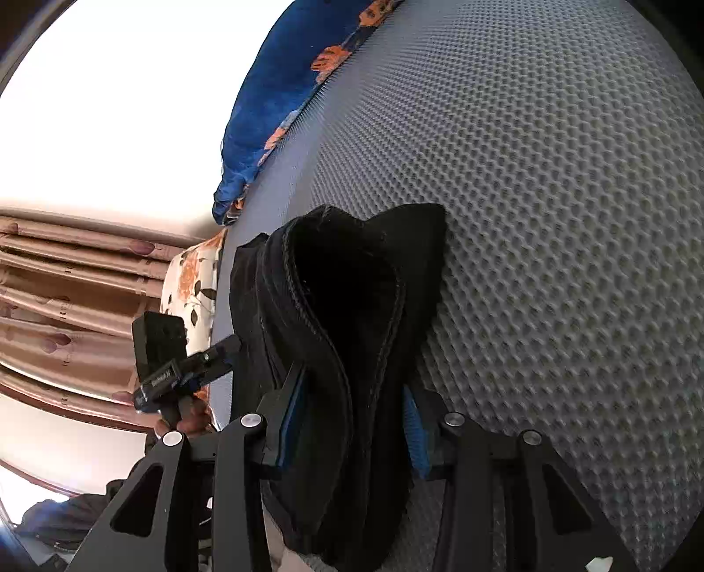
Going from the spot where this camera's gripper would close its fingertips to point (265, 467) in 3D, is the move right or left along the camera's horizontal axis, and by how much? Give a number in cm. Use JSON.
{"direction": "left", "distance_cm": 2.5}

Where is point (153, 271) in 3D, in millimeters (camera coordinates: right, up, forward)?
(-931, 123, 1024)

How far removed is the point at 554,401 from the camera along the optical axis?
6.2 centimetres

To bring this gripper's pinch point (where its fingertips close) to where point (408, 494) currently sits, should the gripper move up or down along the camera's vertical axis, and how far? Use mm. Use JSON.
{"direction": "down", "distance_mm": 54}

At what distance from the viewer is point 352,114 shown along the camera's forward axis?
216 millimetres

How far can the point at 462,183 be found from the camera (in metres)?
0.11

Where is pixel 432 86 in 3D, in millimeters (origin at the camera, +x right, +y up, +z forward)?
(52, 136, 130)

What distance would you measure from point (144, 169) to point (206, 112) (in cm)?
34.7

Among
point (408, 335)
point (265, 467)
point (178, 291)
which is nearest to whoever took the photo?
point (265, 467)

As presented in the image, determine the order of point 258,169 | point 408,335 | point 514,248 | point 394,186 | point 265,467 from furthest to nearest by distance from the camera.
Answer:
point 258,169 → point 394,186 → point 408,335 → point 514,248 → point 265,467

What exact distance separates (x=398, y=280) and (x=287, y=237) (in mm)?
48

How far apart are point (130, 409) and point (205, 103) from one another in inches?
51.07

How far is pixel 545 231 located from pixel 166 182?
1.03 metres

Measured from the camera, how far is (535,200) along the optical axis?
7.8 centimetres

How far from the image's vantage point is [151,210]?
86.1cm

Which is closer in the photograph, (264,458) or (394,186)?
(264,458)

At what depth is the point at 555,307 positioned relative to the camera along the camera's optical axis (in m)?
0.07

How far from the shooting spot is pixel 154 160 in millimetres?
599

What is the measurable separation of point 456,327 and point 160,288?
1.33 meters

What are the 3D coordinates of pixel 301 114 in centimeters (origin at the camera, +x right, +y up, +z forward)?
(-8.7, 31.3, 38.3)

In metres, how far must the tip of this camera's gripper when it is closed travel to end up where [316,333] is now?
0.04

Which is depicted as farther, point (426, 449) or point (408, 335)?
point (408, 335)

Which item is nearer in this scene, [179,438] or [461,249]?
[179,438]

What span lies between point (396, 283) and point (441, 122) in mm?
97

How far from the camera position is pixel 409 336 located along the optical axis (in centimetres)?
10.5

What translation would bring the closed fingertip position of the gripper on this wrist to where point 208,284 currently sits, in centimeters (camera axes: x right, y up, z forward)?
(-46.6, 7.9, 66.5)

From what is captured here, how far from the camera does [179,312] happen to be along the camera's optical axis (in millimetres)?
829
